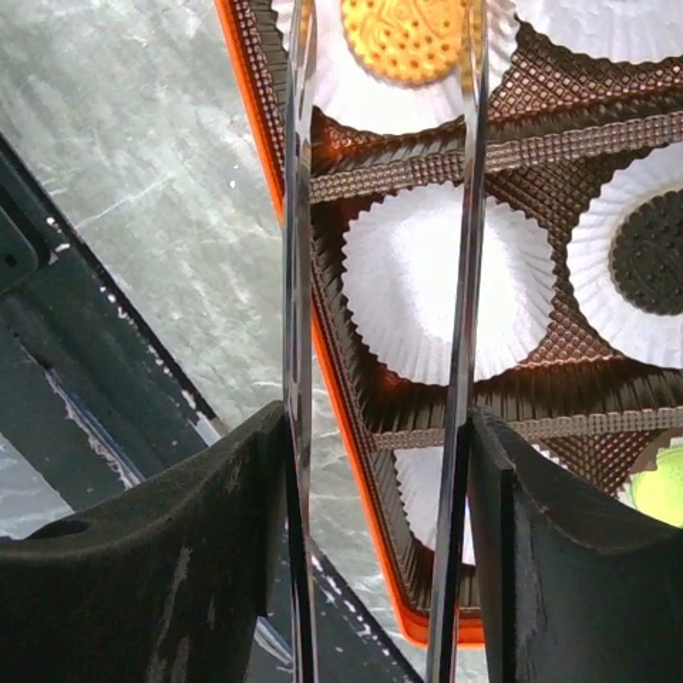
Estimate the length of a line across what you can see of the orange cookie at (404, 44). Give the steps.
Actual size ≈ 4.1 cm
Opposite edges: (347, 44), (464, 44)
Size in pixels = 464 - 347 = 117 px
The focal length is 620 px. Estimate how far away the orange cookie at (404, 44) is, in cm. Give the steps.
Depth = focal length · actual size / size in pixels = 620 · 4.1 / 117 = 21.7 cm
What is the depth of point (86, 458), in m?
0.341
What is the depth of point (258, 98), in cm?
19.3
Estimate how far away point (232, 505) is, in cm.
9.7
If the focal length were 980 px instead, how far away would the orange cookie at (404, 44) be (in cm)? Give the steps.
Depth = focal length · actual size / size in pixels = 980 · 4.1 / 117 = 34.3 cm
